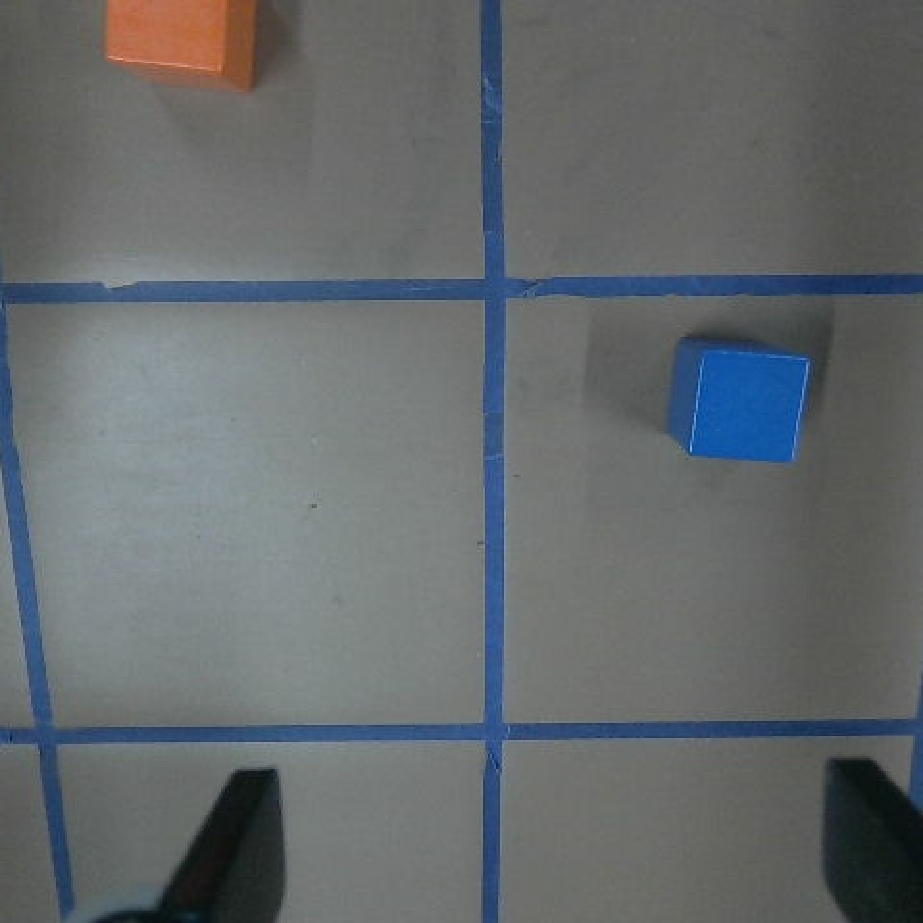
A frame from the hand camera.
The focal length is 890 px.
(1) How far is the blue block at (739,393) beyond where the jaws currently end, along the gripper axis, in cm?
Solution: 25.0 cm
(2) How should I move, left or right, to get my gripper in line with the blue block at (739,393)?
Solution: Right
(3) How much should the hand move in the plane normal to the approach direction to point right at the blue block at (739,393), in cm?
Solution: Right 10.3 cm, up 6.1 cm
